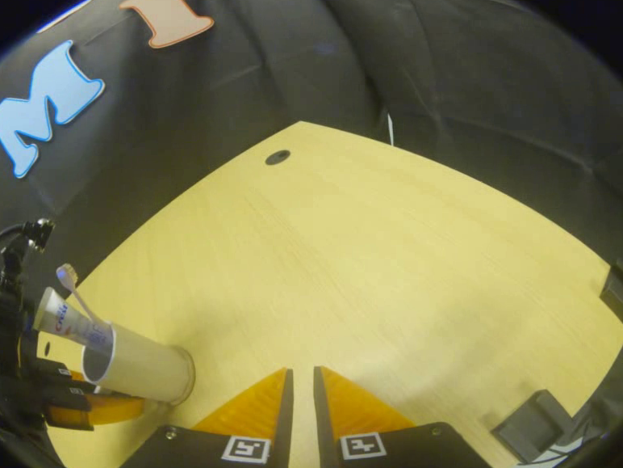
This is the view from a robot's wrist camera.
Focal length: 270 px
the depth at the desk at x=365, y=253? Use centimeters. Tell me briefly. The depth of the desk at x=365, y=253 is 27.6 cm.
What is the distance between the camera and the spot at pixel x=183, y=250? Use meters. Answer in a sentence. Along the camera's viewing axis, the spot at pixel x=183, y=250 is 0.403 m out.
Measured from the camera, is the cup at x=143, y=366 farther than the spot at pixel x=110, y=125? no
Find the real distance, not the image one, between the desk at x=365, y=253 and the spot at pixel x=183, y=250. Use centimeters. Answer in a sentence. Taking depth into account, the desk at x=365, y=253 and the spot at pixel x=183, y=250 are 30.5 cm apart.
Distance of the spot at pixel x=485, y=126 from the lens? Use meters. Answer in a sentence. The camera sees the spot at pixel x=485, y=126 at a depth of 0.330 m.
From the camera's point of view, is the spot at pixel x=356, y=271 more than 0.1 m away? yes
